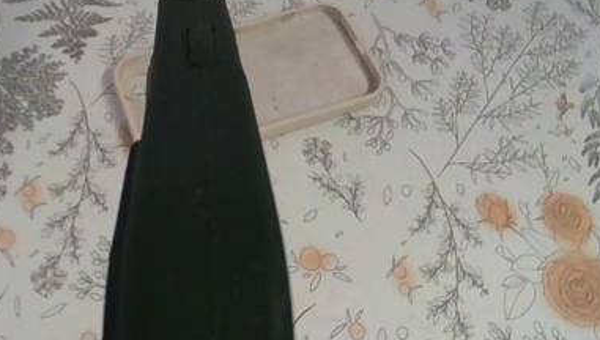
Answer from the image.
The distance between the lens and the point at (211, 241) is 7.0 centimetres.
The point at (287, 117) appears at a camera distance of 40.2 centimetres.
The actual distance between the point at (304, 243) and the point at (345, 156) is close to 5.9 centimetres.
Seen from the camera, the point at (304, 243) lies at a depth of 37.3 centimetres.
The direct distance between the point at (440, 41) and the point at (211, 241) works out to 40.0 centimetres.
The distance from the point at (287, 117) to the point at (437, 296) is 12.6 centimetres.
